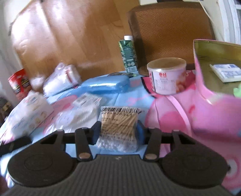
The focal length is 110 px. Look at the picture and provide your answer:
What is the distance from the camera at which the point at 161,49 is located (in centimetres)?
39.1

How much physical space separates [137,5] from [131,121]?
44.1 cm

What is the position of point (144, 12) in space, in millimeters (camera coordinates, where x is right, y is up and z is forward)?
(105, 319, 327)

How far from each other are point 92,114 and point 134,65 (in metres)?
0.263

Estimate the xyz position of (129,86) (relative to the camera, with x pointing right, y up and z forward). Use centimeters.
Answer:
(3.2, 2.6, 29.2)

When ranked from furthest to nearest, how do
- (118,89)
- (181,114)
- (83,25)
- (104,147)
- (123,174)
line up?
1. (83,25)
2. (118,89)
3. (181,114)
4. (104,147)
5. (123,174)

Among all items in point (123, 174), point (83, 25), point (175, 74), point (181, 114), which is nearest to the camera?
point (123, 174)

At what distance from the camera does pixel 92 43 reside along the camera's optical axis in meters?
0.444

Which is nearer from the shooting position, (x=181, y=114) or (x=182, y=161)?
(x=182, y=161)

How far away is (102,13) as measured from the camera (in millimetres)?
359

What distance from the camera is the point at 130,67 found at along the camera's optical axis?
40.4 centimetres

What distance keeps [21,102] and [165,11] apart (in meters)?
0.578

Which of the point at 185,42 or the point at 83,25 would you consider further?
the point at 83,25

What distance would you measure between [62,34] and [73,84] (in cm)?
26.0

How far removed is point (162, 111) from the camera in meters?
0.175

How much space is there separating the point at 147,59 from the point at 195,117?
35.4 cm

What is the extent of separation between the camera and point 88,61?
0.495m

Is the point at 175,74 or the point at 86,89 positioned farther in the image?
the point at 86,89

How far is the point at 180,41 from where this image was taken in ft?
1.164

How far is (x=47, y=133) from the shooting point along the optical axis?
222 millimetres

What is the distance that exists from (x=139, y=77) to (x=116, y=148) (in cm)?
24.7

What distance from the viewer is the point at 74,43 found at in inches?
17.69

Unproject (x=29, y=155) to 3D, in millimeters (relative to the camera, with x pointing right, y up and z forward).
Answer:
(-53, -35, 44)
